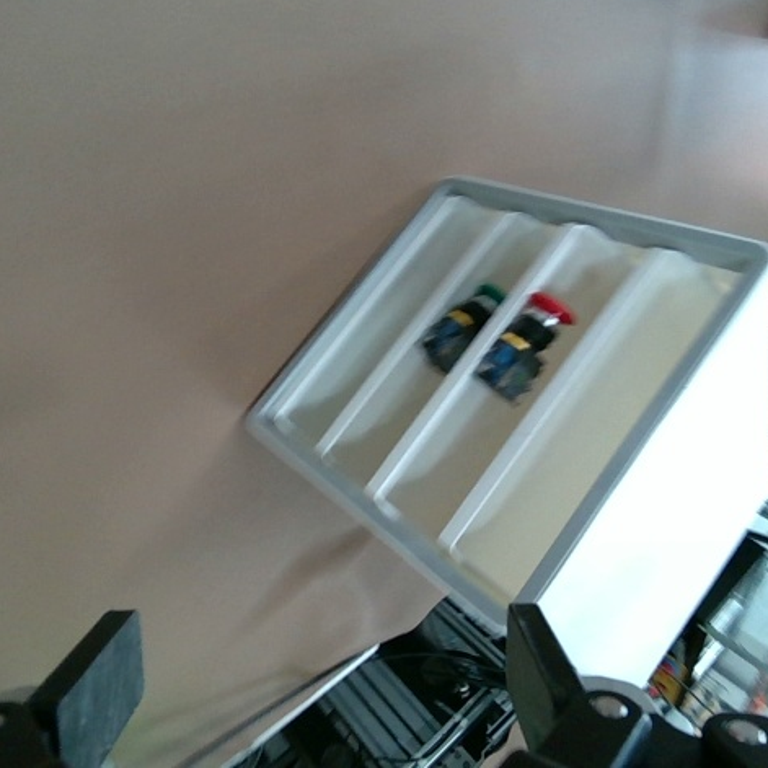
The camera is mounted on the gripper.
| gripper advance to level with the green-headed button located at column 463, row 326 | 33.7 cm |
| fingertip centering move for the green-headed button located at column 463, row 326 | Right: 8.5 cm, up: 7.7 cm |
